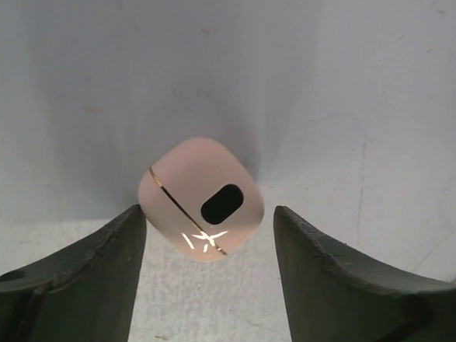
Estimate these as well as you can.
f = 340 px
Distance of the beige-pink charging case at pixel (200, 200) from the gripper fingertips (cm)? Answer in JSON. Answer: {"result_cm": 1.7}
